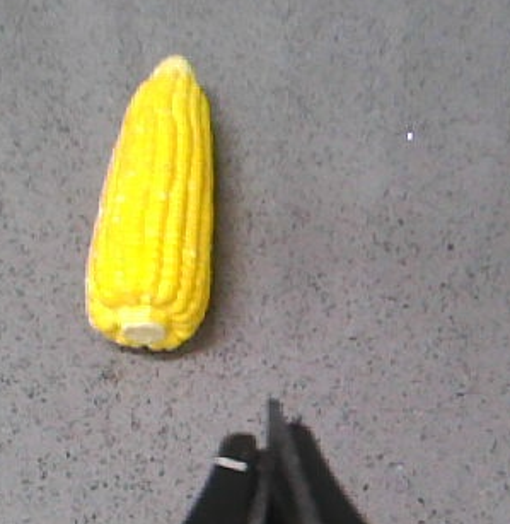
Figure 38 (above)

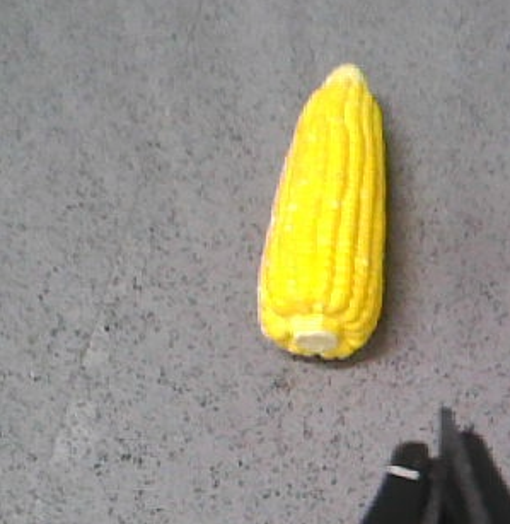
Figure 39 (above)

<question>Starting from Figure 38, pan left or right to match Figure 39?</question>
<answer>Left</answer>
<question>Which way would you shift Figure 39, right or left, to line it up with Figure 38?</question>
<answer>Left</answer>
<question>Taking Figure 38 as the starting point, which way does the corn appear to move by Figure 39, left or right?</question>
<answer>Right</answer>
